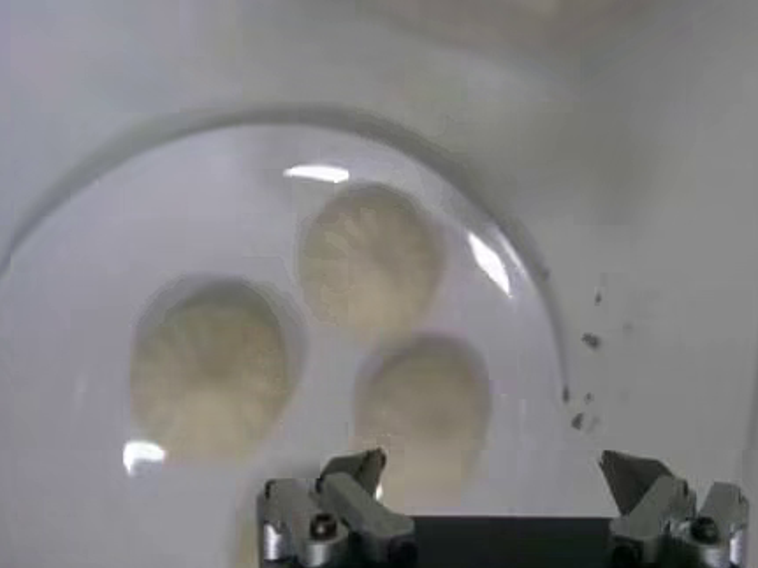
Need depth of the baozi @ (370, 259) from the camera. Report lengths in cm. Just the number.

33.5

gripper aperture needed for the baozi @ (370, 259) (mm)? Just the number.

83

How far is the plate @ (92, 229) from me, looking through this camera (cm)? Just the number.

28.4

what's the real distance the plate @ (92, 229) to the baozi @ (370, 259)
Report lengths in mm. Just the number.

140

